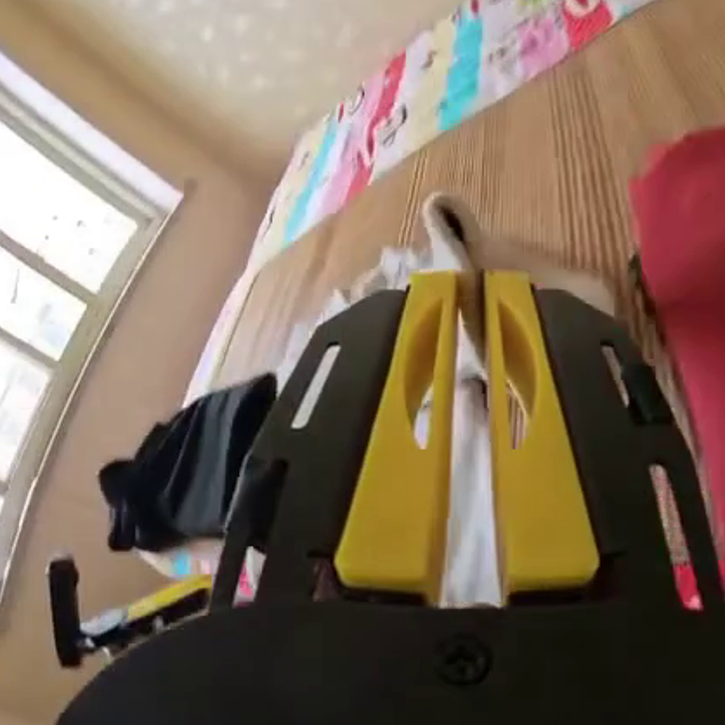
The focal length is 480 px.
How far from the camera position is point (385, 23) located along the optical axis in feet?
4.415

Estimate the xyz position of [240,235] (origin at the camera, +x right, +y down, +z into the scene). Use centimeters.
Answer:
(-53.5, -52.6, 201.7)

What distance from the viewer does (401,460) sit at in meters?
0.077

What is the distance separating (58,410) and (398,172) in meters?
1.443

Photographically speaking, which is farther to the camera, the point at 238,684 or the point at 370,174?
the point at 370,174

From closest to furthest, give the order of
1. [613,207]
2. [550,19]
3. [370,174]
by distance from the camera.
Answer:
1. [613,207]
2. [550,19]
3. [370,174]

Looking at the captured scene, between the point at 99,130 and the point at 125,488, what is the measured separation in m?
1.559

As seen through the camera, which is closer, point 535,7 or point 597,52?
point 597,52

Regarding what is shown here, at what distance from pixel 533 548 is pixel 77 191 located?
228.0 cm

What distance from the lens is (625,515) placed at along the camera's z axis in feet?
0.206

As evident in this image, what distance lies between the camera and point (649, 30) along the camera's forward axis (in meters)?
0.514

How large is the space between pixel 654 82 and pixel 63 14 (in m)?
2.308

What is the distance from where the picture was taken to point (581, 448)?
2.86 inches

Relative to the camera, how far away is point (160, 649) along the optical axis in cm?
5.4

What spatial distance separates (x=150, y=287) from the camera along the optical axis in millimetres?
1778

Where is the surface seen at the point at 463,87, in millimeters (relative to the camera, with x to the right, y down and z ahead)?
(202, -586, 913)

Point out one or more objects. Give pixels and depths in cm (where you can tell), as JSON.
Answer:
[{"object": "black garment", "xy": [193, 469], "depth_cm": 92.9}, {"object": "patterned quilt", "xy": [531, 9], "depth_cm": 85.3}, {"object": "white long sleeve", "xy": [469, 477]}]

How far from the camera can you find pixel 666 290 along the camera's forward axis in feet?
0.804
